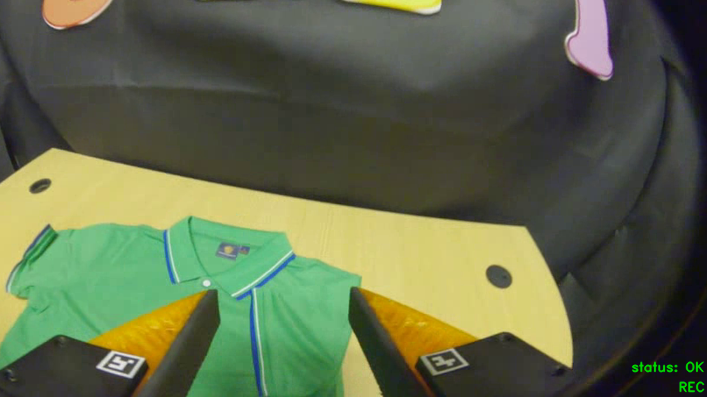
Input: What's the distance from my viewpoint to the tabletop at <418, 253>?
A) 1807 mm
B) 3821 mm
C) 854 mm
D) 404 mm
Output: D
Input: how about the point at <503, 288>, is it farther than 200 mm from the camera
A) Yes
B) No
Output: A
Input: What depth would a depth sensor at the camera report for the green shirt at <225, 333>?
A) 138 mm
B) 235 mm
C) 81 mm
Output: B
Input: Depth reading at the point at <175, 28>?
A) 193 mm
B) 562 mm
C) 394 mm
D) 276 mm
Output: D
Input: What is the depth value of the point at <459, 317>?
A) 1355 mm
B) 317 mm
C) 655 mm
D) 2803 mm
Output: B
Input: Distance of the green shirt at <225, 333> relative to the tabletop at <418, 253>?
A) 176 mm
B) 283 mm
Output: B
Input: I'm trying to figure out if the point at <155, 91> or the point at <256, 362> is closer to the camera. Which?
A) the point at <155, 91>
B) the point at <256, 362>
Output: B
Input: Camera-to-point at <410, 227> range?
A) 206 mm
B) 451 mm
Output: B
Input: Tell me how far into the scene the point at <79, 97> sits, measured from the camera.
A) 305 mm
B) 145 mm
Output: A
